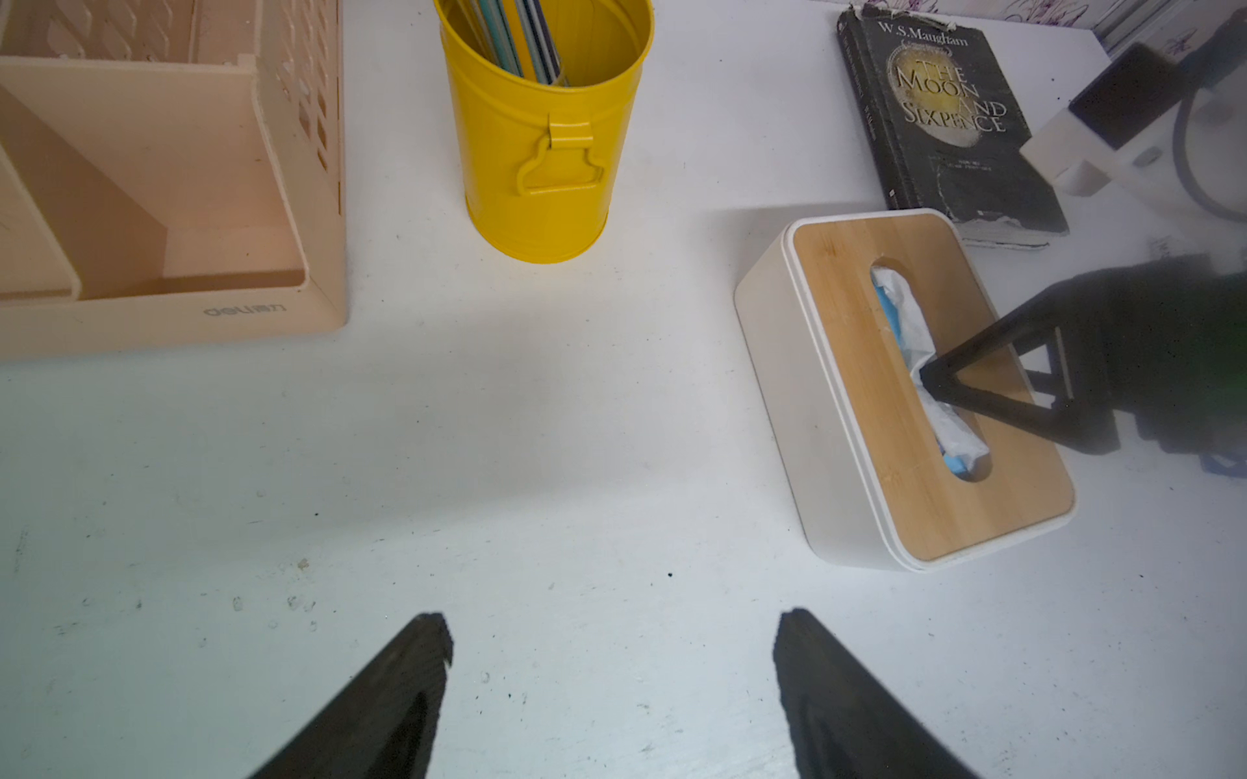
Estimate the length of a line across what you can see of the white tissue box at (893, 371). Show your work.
Real size ≈ 17.5 cm
Edge pixels: (841, 215), (957, 561)
Apparent size = √((957 - 841)² + (561 - 215)²) = 365 px
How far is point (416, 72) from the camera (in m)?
0.298
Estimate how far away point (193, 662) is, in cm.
18.4
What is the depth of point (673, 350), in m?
0.274
